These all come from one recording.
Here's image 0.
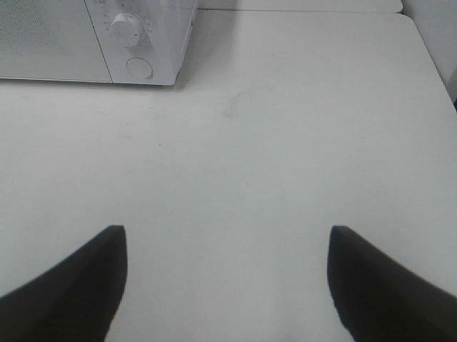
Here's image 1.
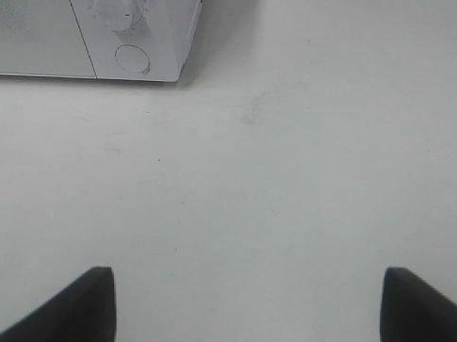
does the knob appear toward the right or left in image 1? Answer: left
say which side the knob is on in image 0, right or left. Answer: left
